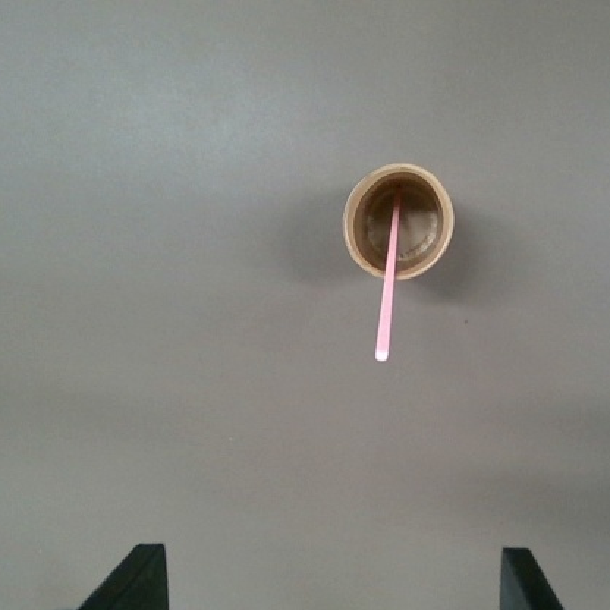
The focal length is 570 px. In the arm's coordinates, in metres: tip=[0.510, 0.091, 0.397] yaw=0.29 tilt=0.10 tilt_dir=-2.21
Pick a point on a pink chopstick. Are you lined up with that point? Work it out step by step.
Pink chopstick: pixel (389, 272)
Going straight down, the gripper lands at: (395, 342)
Gap right in the picture ~ 0.002 m
Gap up in the picture ~ 0.074 m
Picture right, in the arm's axes = (cos(yaw), sin(yaw)) = (cos(0.29), sin(0.29)) = (0.958, 0.286)
Picture up, in the arm's axes = (-sin(yaw), cos(yaw)) = (-0.286, 0.958)
Move = gap right * picture right + gap up * picture up = 0.002 * (0.958, 0.286) + 0.074 * (-0.286, 0.958) = (-0.019, 0.071) m
Target = tip + move = (0.510, 0.091) + (-0.019, 0.071) = (0.491, 0.162) m
Length of the move = sqrt((-0.019)**2 + 0.071**2) = 0.073 m
Lined up (within 0.02 m)? 0.073 >= 0.02, so no
